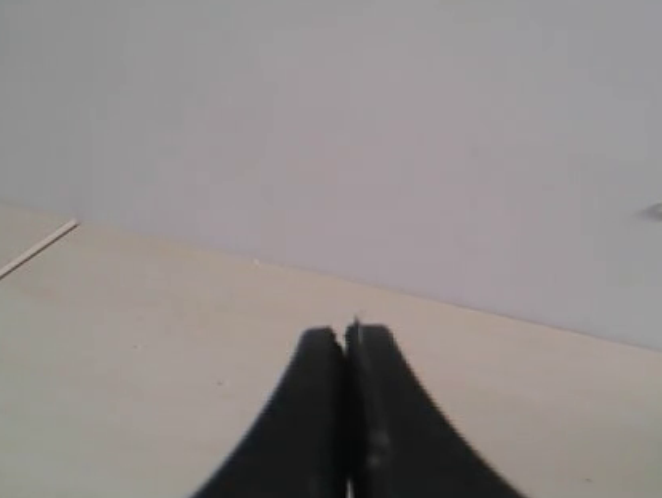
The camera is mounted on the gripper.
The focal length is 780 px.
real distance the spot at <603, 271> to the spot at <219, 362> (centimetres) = 32.8
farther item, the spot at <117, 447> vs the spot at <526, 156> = spot at <526, 156>
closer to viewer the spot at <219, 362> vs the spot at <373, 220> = spot at <219, 362>
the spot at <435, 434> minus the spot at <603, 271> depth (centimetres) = -58.5
